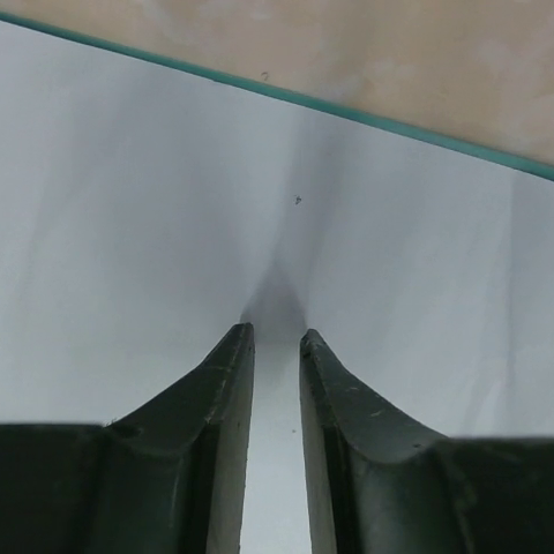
Sideways adjustment for the paper at (126, 204)? Answer in a sentence.
Relative to the jaws, the side-to-side position of the paper at (126, 204) is 0.039 metres to the left.
Would the paper at (126, 204) remain out ahead of the end effector after it moves 0.0087 metres forward? (yes/no)
yes
